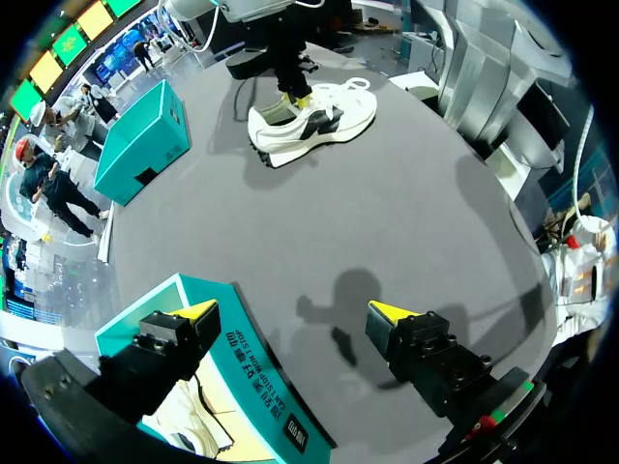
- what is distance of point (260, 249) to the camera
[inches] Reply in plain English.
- Looks like 13.6 inches.
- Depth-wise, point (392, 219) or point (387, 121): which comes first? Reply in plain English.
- Point (392, 219) is closer to the camera.
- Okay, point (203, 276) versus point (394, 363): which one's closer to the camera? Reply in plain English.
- The nearer one is point (394, 363).
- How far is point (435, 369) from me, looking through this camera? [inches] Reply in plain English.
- Maybe 1.8 inches.
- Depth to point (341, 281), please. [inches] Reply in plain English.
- About 12.2 inches.
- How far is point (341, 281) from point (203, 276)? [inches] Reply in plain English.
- Close to 9.8 inches.
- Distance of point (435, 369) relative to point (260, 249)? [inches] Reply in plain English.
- Straight line: 12.7 inches.
